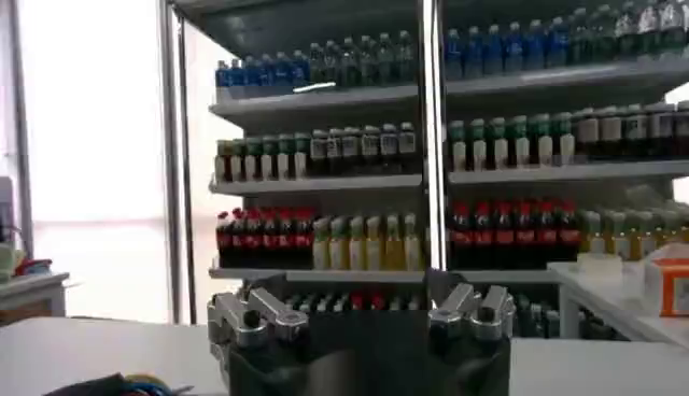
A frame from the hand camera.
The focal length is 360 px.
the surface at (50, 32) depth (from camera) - 252.9cm.
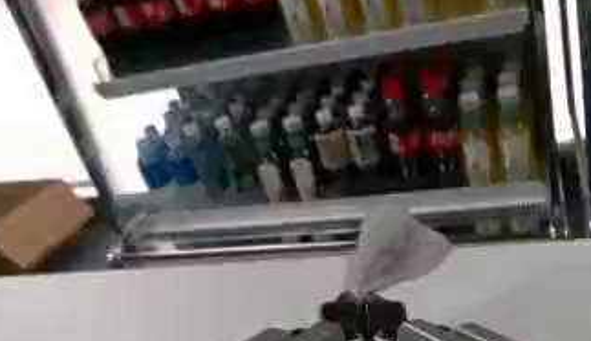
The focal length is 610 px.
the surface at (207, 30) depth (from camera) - 124.1cm.
